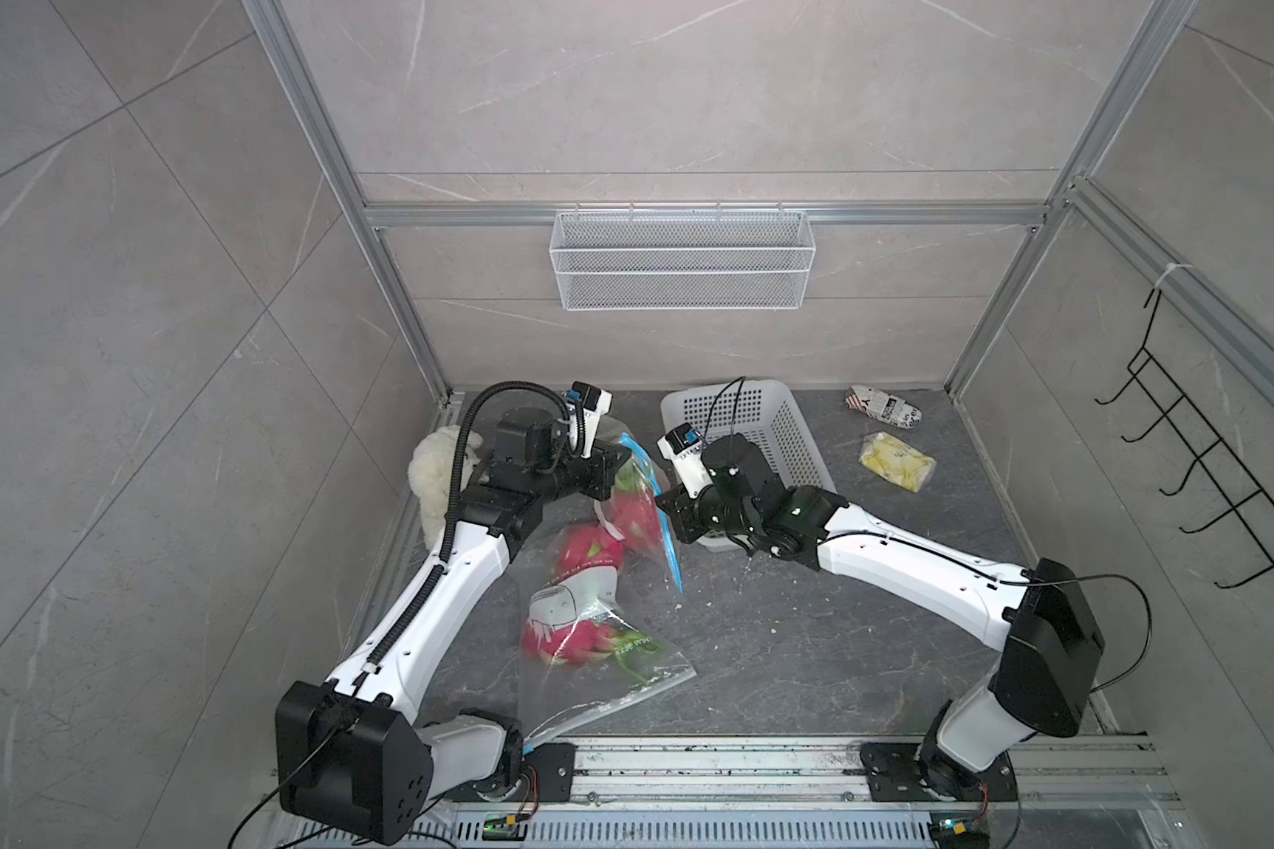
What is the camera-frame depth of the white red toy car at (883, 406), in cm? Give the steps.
Real size ≈ 15.9 cm
Opposite edges: (847, 392), (919, 421)
Apparent size = √((919 − 847)² + (421 − 392)²) = 78 px
Focal length ≈ 540 px
Distance = focal length × real size ÷ apparent size = 540 × 15.9 ÷ 78 = 110.1 cm
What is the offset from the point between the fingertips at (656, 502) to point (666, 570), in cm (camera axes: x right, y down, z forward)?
1.4, 10.2, 0.6
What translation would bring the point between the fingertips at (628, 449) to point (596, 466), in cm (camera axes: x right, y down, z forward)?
-3.4, 1.9, -9.9
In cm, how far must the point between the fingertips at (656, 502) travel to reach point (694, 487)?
11.5
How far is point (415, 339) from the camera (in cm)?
112.6
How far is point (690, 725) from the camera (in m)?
0.794
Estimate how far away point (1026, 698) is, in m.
0.456
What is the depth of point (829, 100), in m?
0.812
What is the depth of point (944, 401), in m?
1.255
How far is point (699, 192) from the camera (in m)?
0.919
